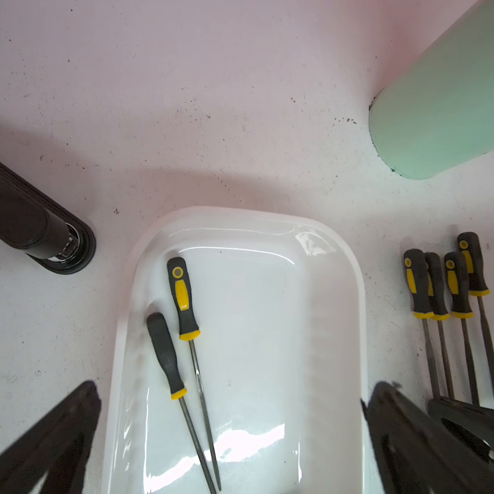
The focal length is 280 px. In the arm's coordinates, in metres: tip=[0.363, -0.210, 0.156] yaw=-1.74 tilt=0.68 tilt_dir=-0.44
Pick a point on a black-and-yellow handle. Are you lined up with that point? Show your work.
Black-and-yellow handle: pixel (157, 324)
Where the gripper would land, going straight down: (197, 338)
Gap right in the image ≈ -0.031 m
Gap up in the image ≈ 0.012 m
Image right, in the arm's axes = (cos(yaw), sin(yaw)) = (cos(-1.74), sin(-1.74)) = (-0.168, -0.986)
Image up, in the arm's axes = (-sin(yaw), cos(yaw)) = (0.986, -0.168)
Move = gap right × image right + gap up × image up = -0.031 × (-0.168, -0.986) + 0.012 × (0.986, -0.168) = (0.017, 0.029) m
Target = tip + move = (0.363, -0.210) + (0.017, 0.029) = (0.380, -0.181) m
Distance to move = √(0.017² + 0.029²) = 0.034 m
Lined up (within 0.02 m)? 0.034 ≥ 0.02, so no
